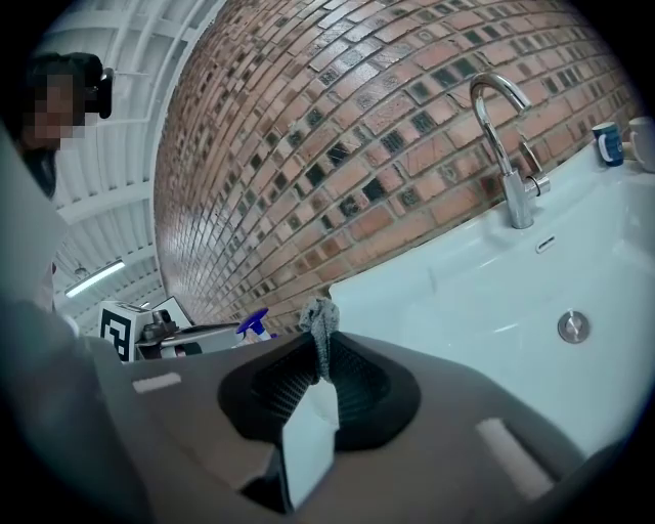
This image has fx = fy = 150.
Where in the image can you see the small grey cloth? (319, 319)
